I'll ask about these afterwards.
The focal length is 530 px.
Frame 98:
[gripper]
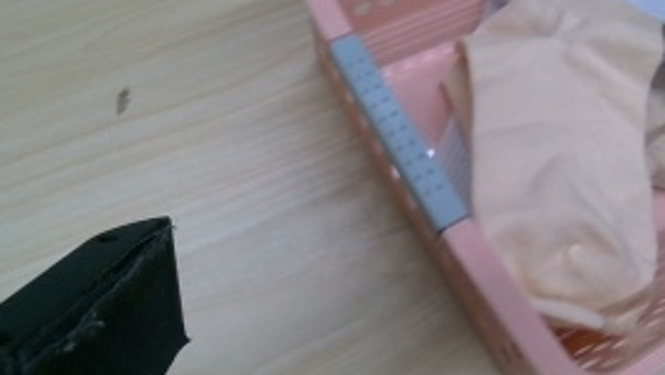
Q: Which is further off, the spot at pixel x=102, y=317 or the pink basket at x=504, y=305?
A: The pink basket at x=504, y=305
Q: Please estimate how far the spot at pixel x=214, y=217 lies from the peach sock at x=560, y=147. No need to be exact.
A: 159 mm
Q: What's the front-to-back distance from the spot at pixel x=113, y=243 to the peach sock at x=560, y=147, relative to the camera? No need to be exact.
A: 138 mm
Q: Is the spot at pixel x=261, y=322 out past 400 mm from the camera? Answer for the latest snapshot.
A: No
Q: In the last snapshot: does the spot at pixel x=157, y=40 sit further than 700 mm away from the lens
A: No
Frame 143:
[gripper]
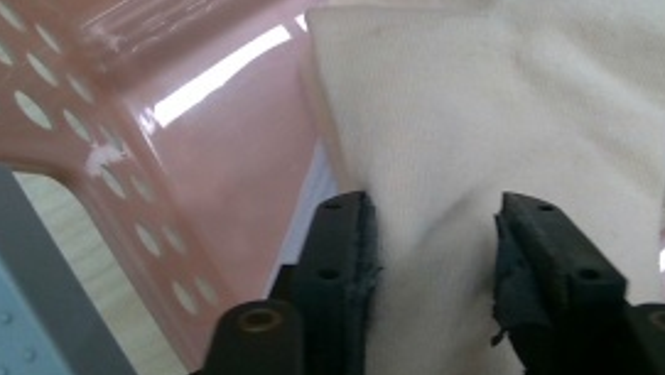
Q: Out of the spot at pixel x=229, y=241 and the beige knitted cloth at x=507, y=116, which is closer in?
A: The beige knitted cloth at x=507, y=116
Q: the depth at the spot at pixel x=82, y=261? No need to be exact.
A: 161 mm
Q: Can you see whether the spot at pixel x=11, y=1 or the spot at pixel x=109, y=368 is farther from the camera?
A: The spot at pixel x=11, y=1
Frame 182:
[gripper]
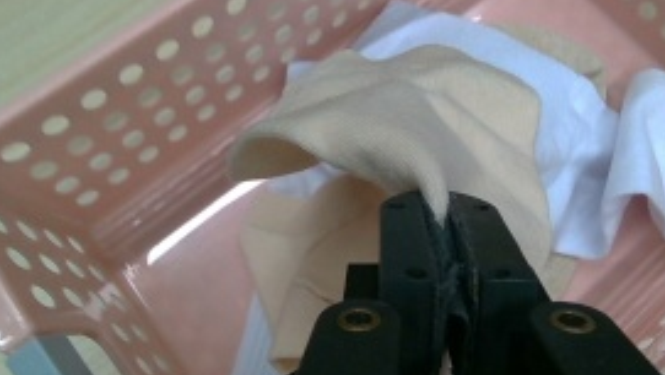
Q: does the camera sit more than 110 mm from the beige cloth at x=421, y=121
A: Yes
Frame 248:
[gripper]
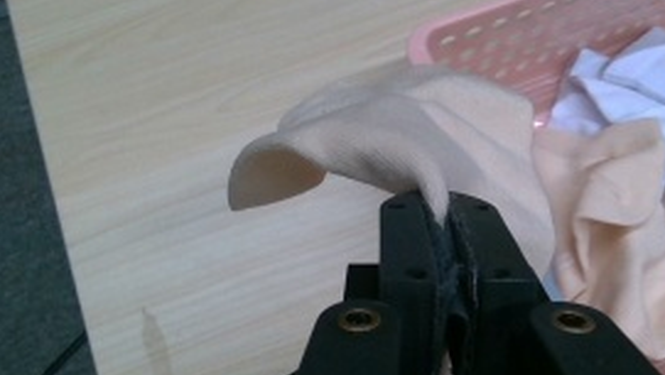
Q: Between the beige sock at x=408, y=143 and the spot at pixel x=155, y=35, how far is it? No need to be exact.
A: 285 mm
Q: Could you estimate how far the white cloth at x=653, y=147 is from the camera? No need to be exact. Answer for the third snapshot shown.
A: 211 mm
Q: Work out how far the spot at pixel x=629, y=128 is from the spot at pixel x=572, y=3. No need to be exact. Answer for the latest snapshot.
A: 75 mm
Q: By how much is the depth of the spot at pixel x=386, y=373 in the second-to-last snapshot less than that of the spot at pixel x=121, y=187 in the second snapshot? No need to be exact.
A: 66 mm
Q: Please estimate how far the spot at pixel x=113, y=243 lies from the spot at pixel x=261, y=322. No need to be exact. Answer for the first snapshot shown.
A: 162 mm
